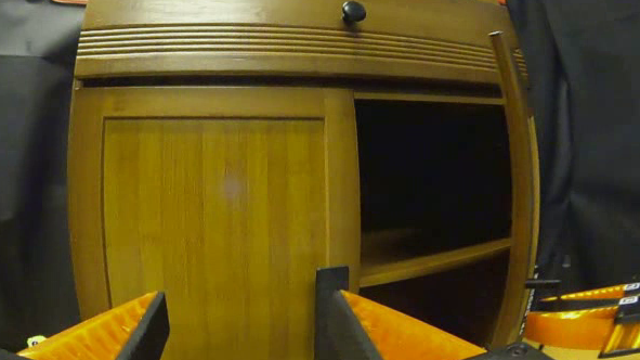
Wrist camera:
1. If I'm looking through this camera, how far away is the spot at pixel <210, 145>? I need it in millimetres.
Approximately 275 mm.
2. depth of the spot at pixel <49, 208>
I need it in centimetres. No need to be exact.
Approximately 50 cm.
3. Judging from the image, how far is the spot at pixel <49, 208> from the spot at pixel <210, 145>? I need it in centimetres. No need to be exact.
Approximately 48 cm.
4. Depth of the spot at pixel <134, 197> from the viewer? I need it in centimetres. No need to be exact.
Approximately 26 cm.
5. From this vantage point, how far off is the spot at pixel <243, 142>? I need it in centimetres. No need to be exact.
Approximately 28 cm.
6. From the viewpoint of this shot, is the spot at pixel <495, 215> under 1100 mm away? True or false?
True.
